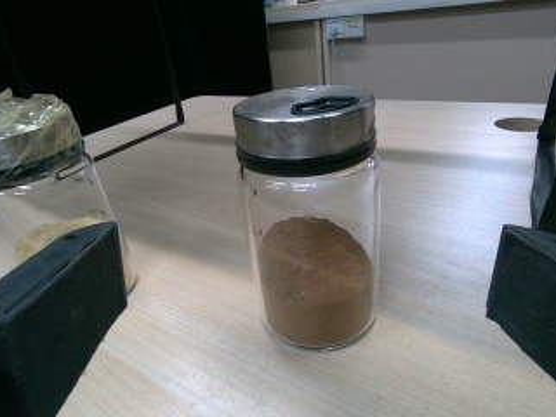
How far off is point (x=282, y=386) from whoever took this picture?
[a] 16.0 cm
[b] 4.1 cm
[c] 31.8 cm
[d] 8.1 cm
a
Find the depth of point (x=68, y=271).
[a] 14.4 cm
[b] 6.9 cm
b
Work out how far point (x=153, y=372) is from the camera's viewpoint.
[a] 17.3 cm
[b] 28.7 cm
[c] 6.3 cm
[d] 10.4 cm
a
How much distance separates the camera from point (x=324, y=313)?
[a] 16.4 cm
[b] 8.1 cm
a
Which is the more faraway one, point (x=496, y=113) or point (x=13, y=214)?
[a] point (x=496, y=113)
[b] point (x=13, y=214)
a
